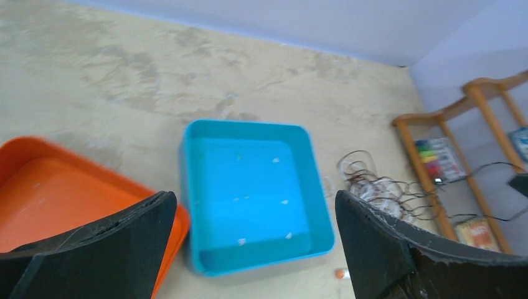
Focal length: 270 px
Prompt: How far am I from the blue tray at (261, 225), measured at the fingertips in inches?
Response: 9.4

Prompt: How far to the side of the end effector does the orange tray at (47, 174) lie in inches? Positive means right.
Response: -9.2

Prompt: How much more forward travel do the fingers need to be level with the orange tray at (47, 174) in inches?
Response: 3.8

